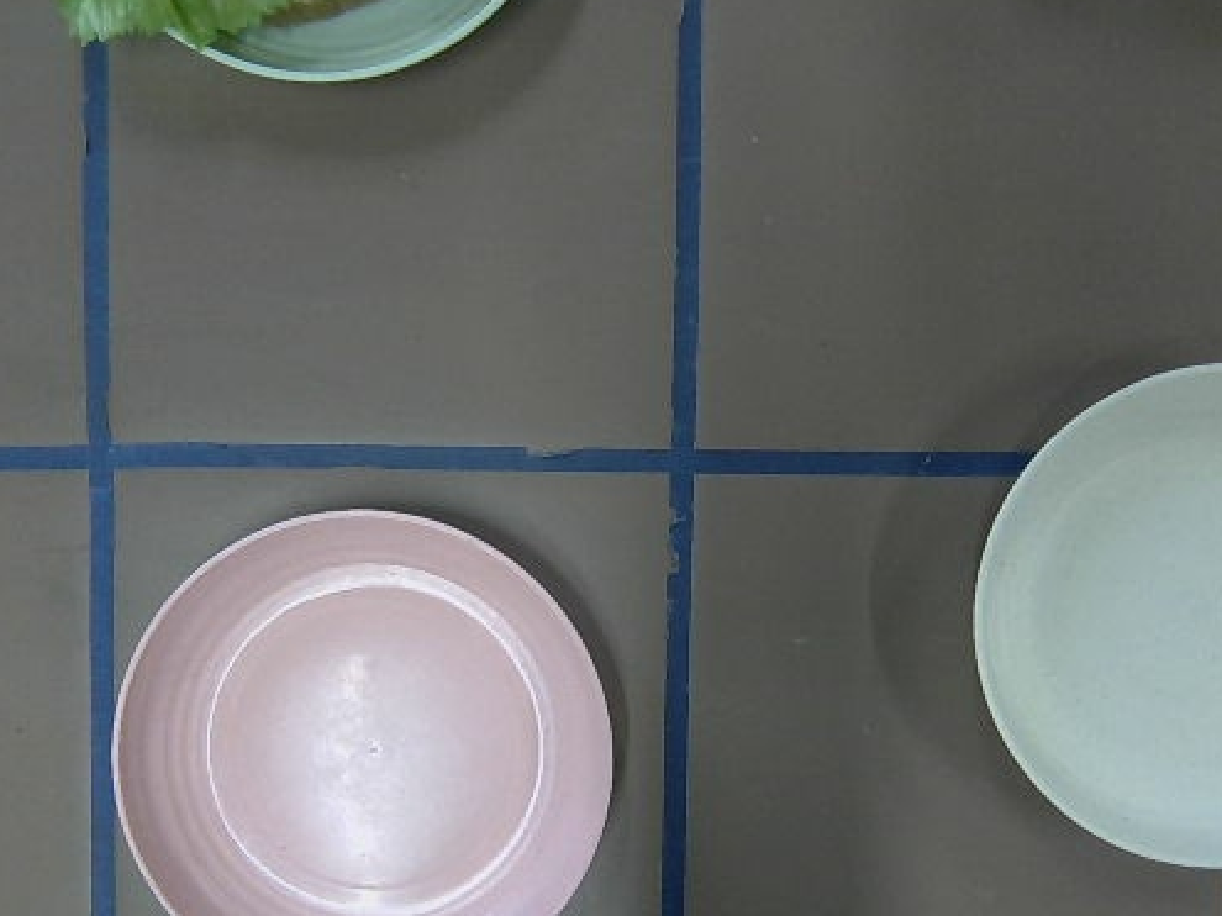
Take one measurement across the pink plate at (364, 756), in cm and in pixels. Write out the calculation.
Actual size ≈ 20.5 cm
Edges: (124, 677), (600, 835)
Size in the image = √((600 − 124)² + (835 − 677)²) = 502 px
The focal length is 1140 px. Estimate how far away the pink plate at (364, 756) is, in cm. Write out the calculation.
Distance = focal length × actual size / size in the image = 1140 × 20.5 / 502 = 46.6 cm
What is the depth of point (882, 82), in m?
0.471
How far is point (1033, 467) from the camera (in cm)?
45.1
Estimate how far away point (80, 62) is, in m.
0.471
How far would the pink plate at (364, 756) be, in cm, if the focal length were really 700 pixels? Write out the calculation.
Distance = focal length × actual size / size in the image = 700 × 20.5 / 502 = 28.6 cm
